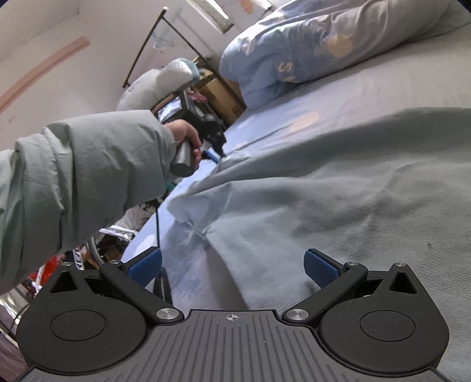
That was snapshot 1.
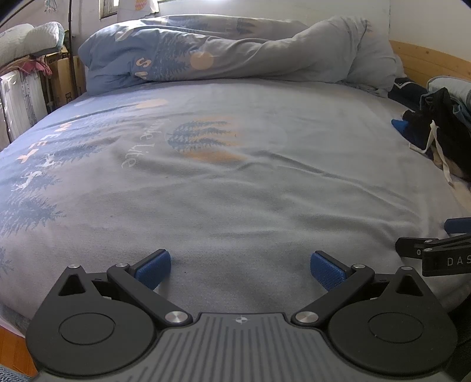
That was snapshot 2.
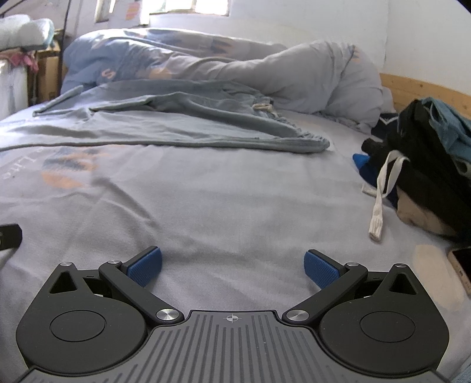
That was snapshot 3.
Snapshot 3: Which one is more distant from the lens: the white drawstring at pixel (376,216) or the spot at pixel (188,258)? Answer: the white drawstring at pixel (376,216)
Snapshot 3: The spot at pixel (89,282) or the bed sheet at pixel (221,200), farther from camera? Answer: the bed sheet at pixel (221,200)
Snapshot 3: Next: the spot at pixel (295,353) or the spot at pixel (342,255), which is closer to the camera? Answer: the spot at pixel (295,353)
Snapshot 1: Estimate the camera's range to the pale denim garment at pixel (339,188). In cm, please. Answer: 19.7 cm
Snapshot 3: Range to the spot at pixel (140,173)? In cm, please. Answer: 21.0 cm
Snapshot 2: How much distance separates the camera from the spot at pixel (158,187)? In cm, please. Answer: 20.8 cm
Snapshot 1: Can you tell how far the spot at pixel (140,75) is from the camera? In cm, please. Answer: 162.6 cm
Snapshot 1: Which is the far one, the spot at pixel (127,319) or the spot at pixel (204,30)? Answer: the spot at pixel (204,30)
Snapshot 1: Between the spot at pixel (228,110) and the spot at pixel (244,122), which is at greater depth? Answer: the spot at pixel (228,110)
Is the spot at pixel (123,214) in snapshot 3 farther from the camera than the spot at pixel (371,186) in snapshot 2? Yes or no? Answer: no
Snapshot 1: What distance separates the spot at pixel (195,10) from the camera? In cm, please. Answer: 109.3 cm
